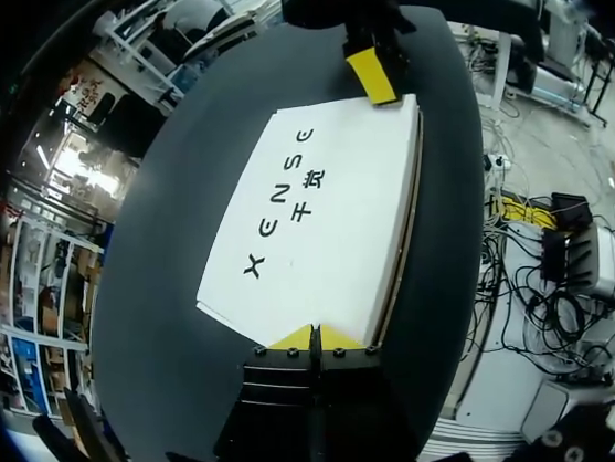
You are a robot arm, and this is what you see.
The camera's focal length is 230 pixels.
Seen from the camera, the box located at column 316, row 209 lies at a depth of 143 mm.
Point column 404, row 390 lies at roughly 127 mm from the camera.
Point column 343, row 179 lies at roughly 141 mm from the camera.
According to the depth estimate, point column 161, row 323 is 254 mm from the camera.
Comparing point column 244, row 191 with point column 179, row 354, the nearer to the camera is point column 244, row 191.
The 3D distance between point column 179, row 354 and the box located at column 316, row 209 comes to 243 mm.
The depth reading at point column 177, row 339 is 231 mm.
